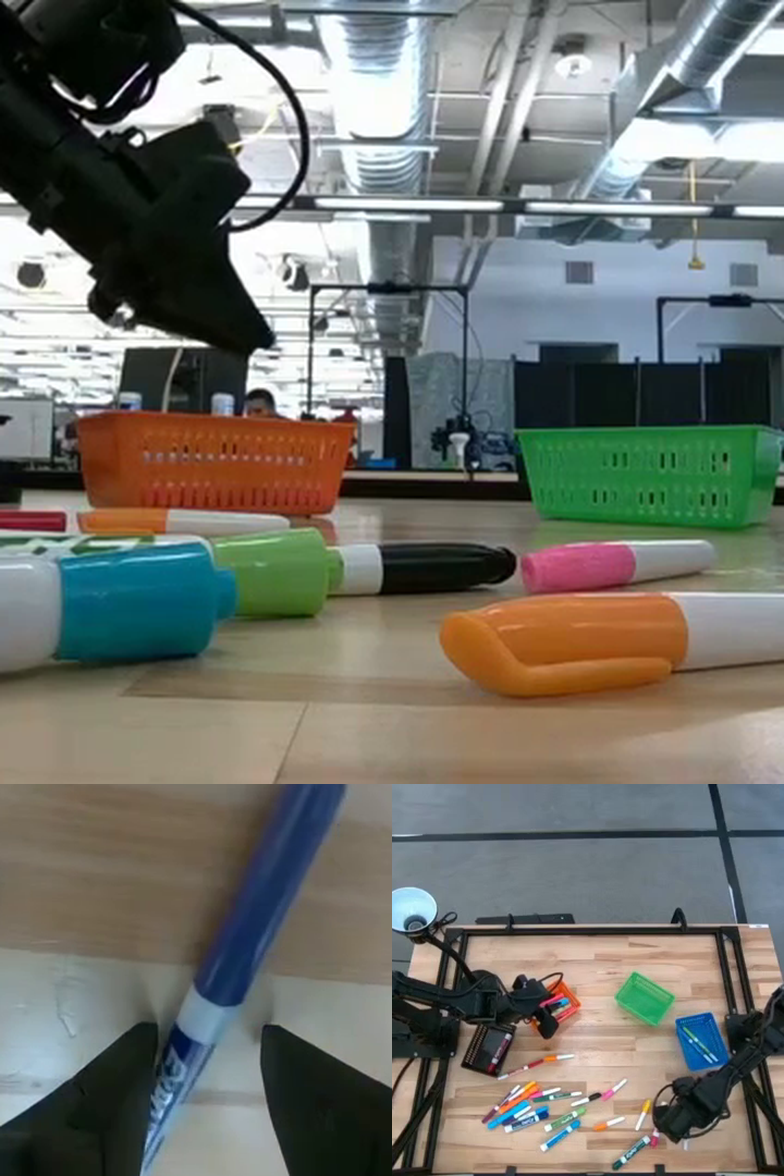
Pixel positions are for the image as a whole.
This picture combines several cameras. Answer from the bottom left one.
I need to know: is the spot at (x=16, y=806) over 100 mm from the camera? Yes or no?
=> no
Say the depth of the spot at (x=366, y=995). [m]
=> 0.11
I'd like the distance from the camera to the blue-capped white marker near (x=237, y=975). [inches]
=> 4
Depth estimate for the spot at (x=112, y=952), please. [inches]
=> 4
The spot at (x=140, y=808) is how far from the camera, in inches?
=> 3
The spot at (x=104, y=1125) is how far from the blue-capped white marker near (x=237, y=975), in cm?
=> 4
